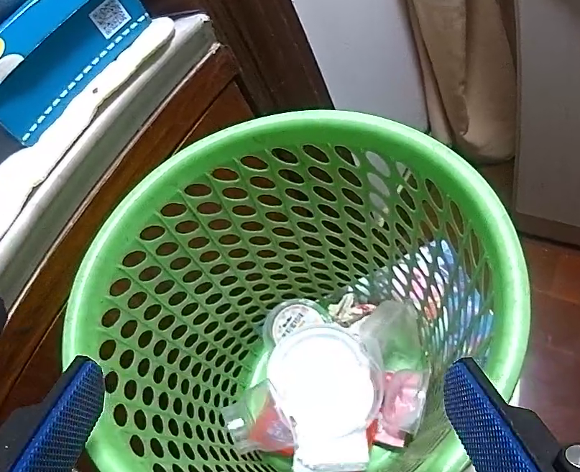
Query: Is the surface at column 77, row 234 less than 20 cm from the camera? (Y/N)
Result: N
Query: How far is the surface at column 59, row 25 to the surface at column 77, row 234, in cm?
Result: approximately 15.9 cm
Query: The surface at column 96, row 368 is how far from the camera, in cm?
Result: approximately 10.6 cm
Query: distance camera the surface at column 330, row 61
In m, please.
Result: approximately 0.505 m
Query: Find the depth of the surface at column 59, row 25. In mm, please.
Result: approximately 271 mm
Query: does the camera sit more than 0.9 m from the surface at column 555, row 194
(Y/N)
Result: N
